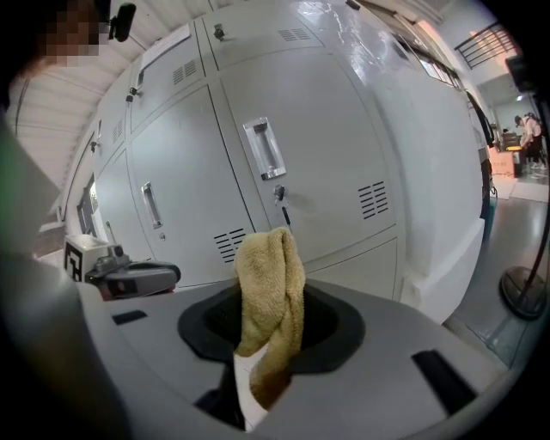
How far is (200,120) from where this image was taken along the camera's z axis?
20.3 cm

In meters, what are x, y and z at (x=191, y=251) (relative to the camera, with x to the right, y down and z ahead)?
(-0.185, 0.076, 0.253)

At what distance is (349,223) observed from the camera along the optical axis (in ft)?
0.732

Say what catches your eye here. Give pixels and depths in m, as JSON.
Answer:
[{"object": "cloth", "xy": [270, 291], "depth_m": 0.073}, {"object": "doors", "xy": [326, 180], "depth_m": 0.211}]

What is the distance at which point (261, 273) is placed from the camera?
7.8cm

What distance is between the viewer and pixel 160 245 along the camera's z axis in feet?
0.839

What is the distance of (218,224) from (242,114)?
21.0cm

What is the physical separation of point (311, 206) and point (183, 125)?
1.016ft

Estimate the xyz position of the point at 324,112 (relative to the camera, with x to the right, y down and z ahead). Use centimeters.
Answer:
(9.0, -19.0, 19.0)

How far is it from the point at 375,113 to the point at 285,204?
27.0cm

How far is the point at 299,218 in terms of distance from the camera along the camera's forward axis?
225mm

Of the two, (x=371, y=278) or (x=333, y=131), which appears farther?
(x=371, y=278)

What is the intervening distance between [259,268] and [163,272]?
15.0 centimetres

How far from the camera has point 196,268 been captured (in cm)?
26.1

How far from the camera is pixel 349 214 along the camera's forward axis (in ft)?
0.722

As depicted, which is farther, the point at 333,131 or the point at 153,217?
the point at 153,217

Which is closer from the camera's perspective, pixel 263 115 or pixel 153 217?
pixel 263 115

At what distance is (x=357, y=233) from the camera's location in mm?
226
